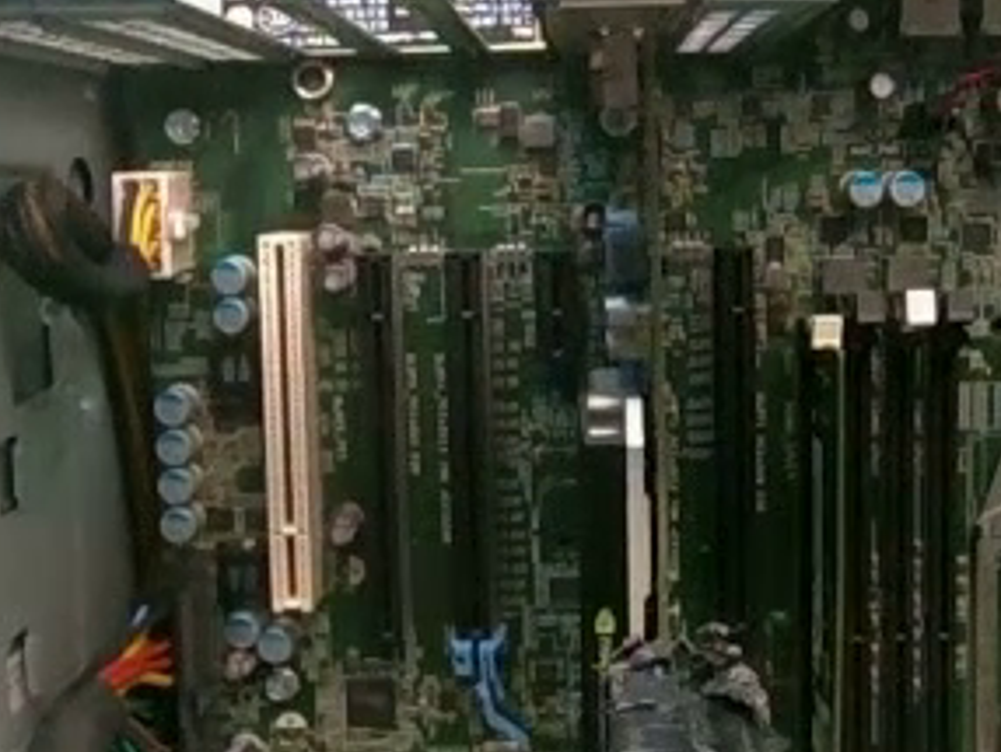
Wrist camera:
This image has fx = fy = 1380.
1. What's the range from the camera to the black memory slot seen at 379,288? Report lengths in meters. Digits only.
0.314
